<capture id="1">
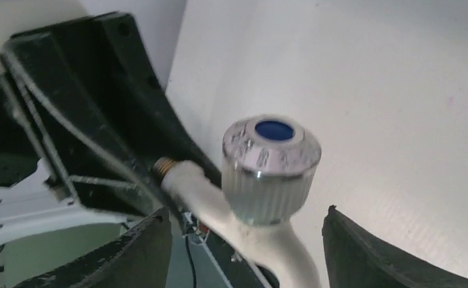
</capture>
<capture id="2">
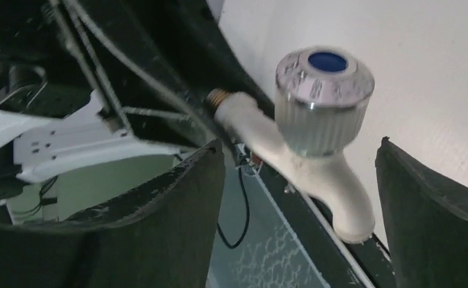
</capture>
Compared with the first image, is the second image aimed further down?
Yes
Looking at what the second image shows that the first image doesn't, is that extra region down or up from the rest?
Down
